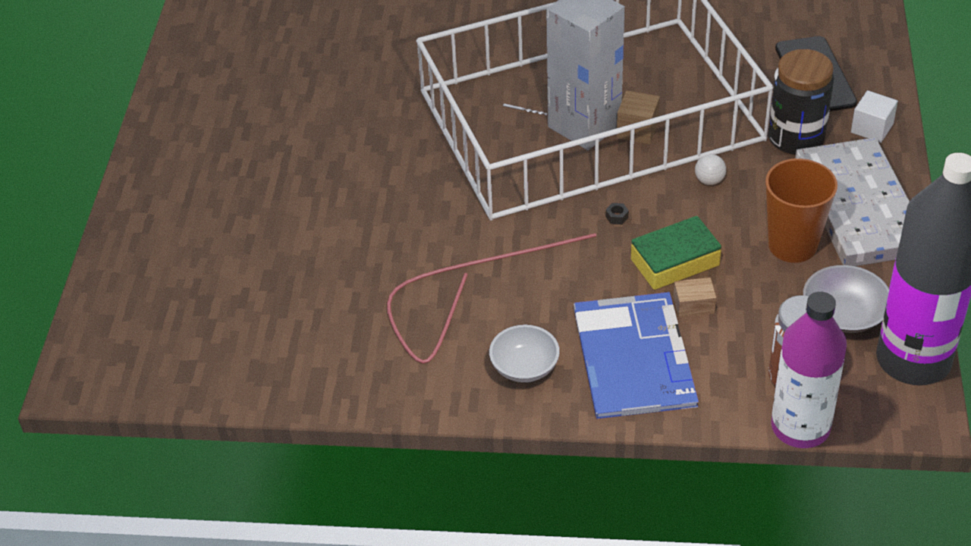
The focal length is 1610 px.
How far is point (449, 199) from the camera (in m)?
2.111
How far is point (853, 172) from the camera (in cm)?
208.3
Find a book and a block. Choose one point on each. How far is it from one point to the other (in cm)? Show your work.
Book: pixel (634, 356), depth ≈ 190.4 cm
Block: pixel (694, 297), depth ≈ 193.8 cm
Difference in the image plane ≈ 10.2 cm
Depth difference = 193.8 - 190.4 = 3.4 cm
Straight-line distance = sqrt(difference in the image plane^2 + depth difference^2) = sqrt(10.2^2 + 3.4^2) = 10.8 cm
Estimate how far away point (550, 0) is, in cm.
239.3
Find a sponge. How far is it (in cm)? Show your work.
Pixel: (675, 252)
Edge pixels: (637, 266), (714, 237)
Span in pixels = sqrt((714 - 637)^2 + (266 - 237)^2) = 82 px
True span ≈ 10.3 cm
Depth = focal length * true span / span in pixels = 1610 * 10.3 / 82 = 202.2 cm
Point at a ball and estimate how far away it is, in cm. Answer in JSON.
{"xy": [710, 169], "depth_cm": 208.2}
